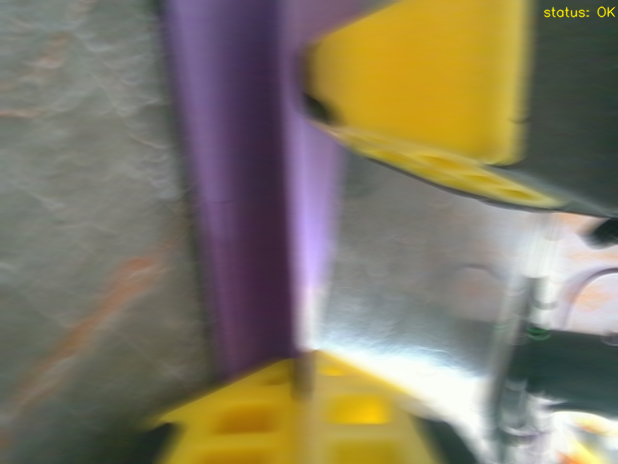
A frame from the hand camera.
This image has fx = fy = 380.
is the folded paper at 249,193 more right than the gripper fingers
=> No.
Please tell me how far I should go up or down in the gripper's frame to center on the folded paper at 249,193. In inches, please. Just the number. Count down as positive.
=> -1.6
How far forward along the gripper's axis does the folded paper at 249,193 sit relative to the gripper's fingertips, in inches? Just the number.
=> 0.6
